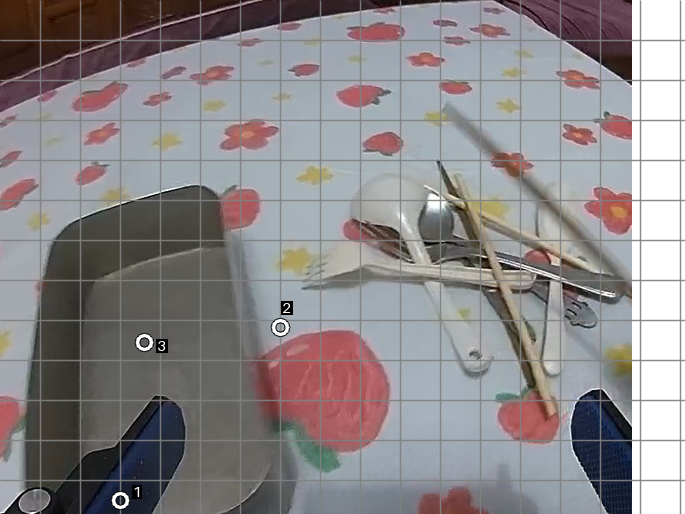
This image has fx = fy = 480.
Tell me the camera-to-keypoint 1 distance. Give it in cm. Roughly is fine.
8 centimetres
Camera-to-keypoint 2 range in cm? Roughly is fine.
29 centimetres
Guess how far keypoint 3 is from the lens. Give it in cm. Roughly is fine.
29 centimetres
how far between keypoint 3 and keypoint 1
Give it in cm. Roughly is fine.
22 centimetres
